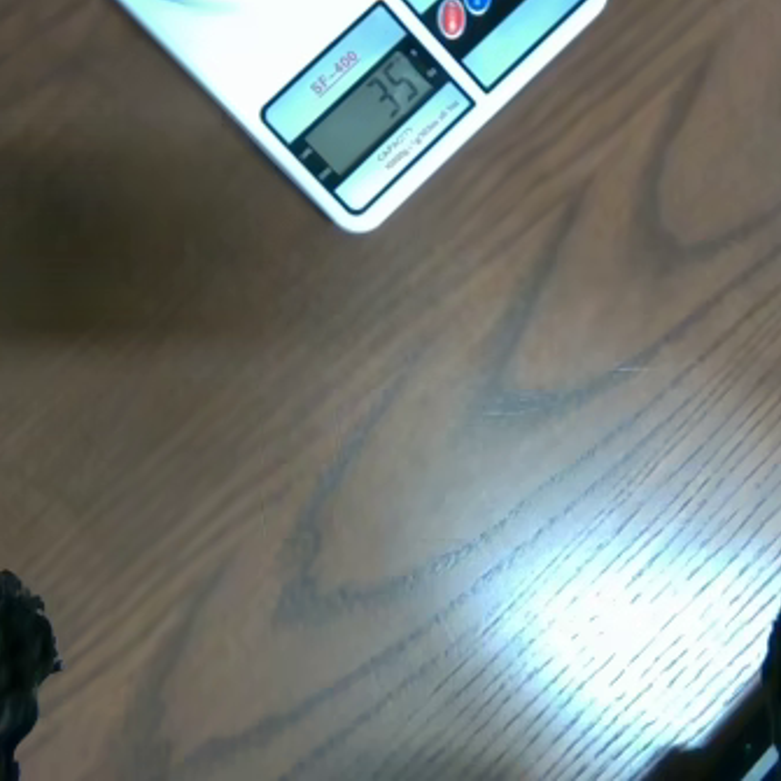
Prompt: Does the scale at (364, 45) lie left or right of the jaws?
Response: left

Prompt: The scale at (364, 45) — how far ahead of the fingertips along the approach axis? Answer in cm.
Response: Roughly 25.0 cm ahead of the tips.

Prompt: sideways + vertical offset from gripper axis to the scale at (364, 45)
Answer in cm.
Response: It's 1.9 cm left and 5.3 cm up in the gripper's frame.

